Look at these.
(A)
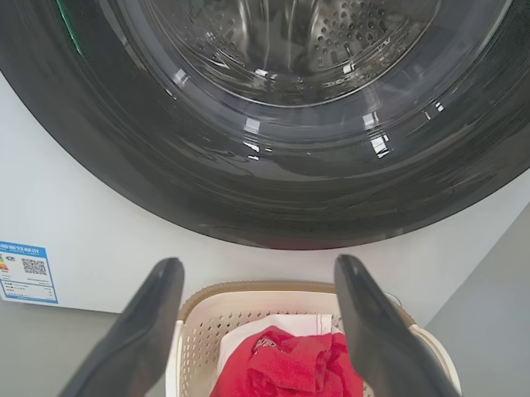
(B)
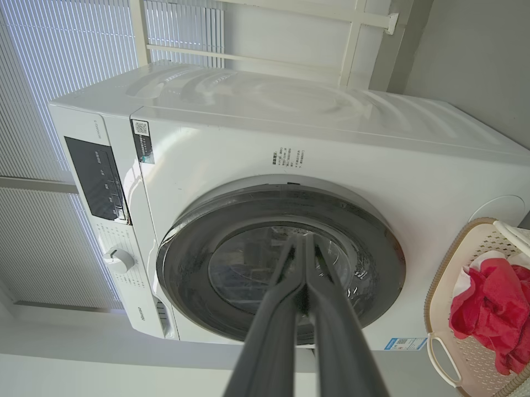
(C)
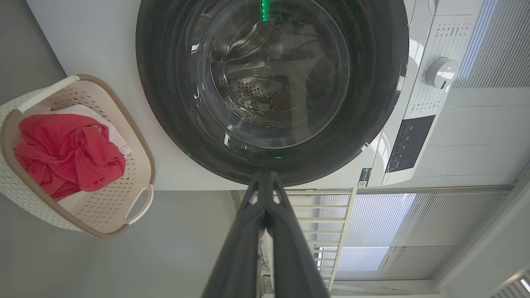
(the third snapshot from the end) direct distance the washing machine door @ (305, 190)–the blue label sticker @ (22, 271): 13.4 inches
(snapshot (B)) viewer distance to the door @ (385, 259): 17.9 inches
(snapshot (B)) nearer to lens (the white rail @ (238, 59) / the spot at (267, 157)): the spot at (267, 157)
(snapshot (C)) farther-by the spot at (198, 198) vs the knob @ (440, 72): 30.1 inches
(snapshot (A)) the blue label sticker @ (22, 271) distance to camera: 17.1 inches
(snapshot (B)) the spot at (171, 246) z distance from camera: 18.0 inches
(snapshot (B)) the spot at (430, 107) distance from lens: 26.2 inches
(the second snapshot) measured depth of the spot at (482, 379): 15.9 inches
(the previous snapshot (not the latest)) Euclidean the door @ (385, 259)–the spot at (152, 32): 49.1 inches
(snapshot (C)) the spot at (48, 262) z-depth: 15.0 inches
